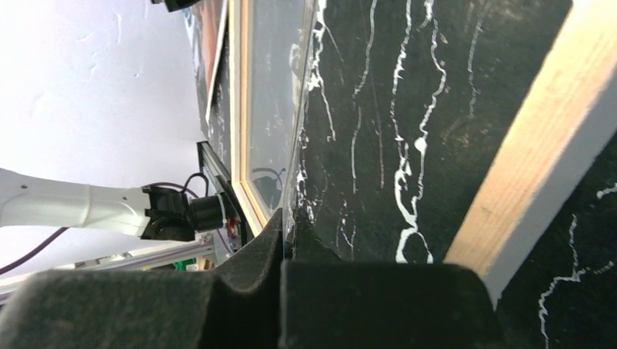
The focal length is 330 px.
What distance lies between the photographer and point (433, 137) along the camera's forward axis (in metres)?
0.146

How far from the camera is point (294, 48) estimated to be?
259mm

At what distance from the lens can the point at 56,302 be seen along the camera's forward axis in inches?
1.22

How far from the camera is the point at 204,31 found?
56.4cm

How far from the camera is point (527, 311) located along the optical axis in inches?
4.63

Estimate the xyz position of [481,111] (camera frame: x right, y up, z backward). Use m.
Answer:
(0.064, 0.023, -0.123)

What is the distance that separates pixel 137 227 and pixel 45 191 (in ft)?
0.416

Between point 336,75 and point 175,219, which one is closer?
point 336,75

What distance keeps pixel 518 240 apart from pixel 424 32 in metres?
0.091

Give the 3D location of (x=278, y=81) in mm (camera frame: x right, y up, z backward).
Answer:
(-27, 83, -300)

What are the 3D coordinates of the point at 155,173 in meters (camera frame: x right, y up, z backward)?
(-0.386, 0.003, -0.832)

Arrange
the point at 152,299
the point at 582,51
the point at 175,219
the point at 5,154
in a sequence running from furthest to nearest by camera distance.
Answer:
the point at 5,154 > the point at 175,219 > the point at 582,51 > the point at 152,299

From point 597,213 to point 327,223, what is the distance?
175 millimetres

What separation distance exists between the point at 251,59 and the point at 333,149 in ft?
0.607

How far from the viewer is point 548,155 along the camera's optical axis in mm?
86

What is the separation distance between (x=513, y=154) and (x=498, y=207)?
0.057ft

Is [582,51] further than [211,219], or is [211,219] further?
[211,219]

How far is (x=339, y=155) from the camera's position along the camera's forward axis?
22.2 centimetres

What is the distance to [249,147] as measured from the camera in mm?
412

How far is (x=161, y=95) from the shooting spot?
0.772 meters

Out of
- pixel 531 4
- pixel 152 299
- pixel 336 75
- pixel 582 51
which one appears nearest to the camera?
pixel 152 299

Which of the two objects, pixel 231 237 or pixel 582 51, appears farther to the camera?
pixel 231 237
